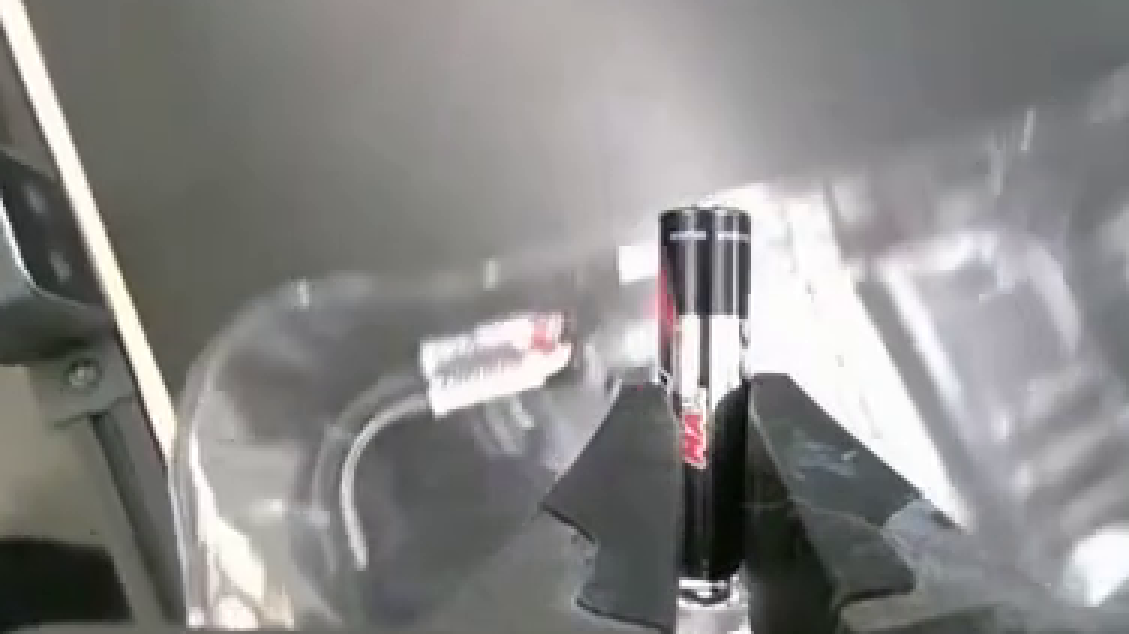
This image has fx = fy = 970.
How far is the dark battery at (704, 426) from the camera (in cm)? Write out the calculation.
Physical size ~ 4.1 cm
Opposite edges: (704, 205), (704, 599)
Apparent size = 599 - 205 = 394 px
Depth = focal length * physical size / apparent size = 970 * 4.1 / 394 = 10.1 cm
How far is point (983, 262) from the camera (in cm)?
30.4
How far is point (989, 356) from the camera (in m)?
0.296
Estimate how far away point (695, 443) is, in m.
0.093
